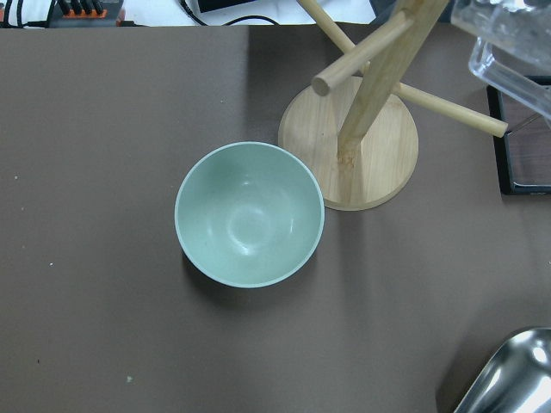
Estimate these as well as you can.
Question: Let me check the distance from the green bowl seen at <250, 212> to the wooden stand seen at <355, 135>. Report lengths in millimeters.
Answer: 129 millimeters

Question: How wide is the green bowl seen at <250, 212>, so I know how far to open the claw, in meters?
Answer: 0.133 meters

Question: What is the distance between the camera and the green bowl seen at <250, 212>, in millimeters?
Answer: 406 millimeters

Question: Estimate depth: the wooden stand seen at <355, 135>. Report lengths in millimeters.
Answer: 379 millimeters

